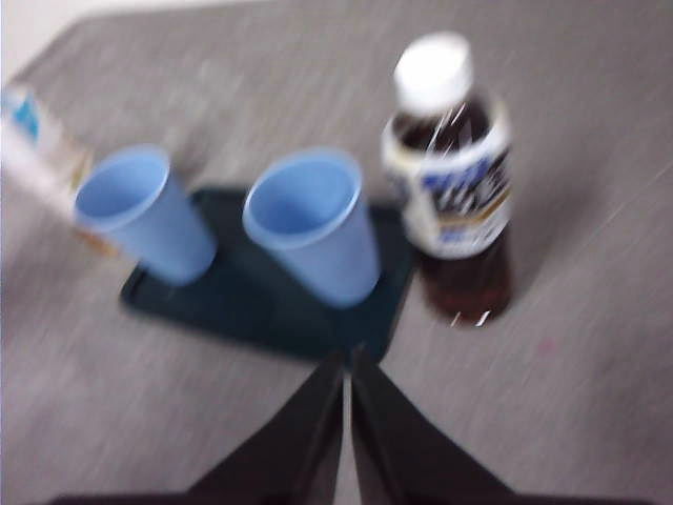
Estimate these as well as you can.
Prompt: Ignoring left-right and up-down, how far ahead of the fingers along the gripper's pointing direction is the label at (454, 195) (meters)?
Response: About 0.124m along the axis.

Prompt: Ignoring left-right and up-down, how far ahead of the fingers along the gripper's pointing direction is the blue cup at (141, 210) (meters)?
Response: About 0.242m along the axis.

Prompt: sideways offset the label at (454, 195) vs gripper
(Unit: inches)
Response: Maybe 2.1in to the right.

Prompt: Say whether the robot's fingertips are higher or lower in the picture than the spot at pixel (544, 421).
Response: The robot's fingertips are higher in the picture.

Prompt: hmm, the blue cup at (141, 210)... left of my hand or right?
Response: Left!

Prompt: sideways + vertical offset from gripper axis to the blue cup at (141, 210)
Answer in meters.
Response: Shift 0.154m to the left and 0.030m down.

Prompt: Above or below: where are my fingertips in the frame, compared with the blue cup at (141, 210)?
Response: The fingertips appear below the blue cup at (141, 210) in the frame.

